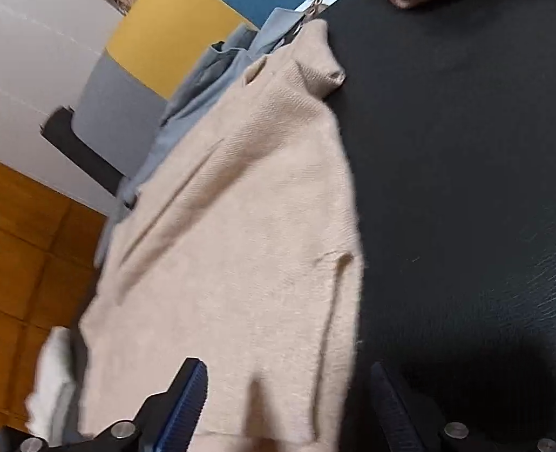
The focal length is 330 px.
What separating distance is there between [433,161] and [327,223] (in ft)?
0.216

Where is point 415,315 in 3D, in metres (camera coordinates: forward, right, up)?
(0.119, 0.054, -0.034)

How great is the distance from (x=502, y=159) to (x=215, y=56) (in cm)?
88.0

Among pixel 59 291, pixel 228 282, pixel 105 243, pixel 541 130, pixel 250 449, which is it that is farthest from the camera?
pixel 59 291

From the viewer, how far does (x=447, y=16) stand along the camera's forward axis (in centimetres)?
19.4

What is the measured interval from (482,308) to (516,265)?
0.020 m

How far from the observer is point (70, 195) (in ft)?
5.139

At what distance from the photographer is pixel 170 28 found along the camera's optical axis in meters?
0.880

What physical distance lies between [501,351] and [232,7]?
1.049m

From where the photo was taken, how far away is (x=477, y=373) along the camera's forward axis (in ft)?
0.291

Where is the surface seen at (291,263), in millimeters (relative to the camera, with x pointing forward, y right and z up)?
(188, 8, -21)

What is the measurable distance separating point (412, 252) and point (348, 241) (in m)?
0.037

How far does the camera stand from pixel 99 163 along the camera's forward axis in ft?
4.153

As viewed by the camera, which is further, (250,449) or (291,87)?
(291,87)

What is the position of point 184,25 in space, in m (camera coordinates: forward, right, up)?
(0.872, -0.287, 0.634)

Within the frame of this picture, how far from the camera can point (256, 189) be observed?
267 millimetres

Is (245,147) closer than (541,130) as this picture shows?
No

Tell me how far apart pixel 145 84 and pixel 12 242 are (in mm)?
946

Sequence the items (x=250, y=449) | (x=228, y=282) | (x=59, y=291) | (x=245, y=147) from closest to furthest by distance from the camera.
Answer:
(x=250, y=449), (x=228, y=282), (x=245, y=147), (x=59, y=291)

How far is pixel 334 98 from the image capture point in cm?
25.0

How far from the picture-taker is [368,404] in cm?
11.4

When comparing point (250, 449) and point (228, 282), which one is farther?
point (228, 282)

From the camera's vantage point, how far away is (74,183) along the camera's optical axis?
4.992 ft
